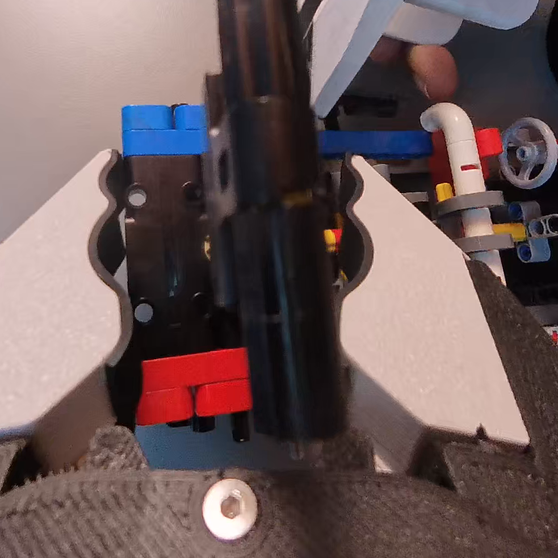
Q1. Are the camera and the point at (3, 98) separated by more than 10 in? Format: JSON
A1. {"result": false}

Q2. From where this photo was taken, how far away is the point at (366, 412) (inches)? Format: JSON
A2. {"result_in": 3.0}

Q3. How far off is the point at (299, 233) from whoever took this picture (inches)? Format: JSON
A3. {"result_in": 2.1}

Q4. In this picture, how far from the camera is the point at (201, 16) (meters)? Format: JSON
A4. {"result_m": 0.179}

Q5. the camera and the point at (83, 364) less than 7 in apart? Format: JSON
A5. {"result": true}

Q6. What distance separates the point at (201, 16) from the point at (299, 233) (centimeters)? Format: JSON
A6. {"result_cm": 17.2}

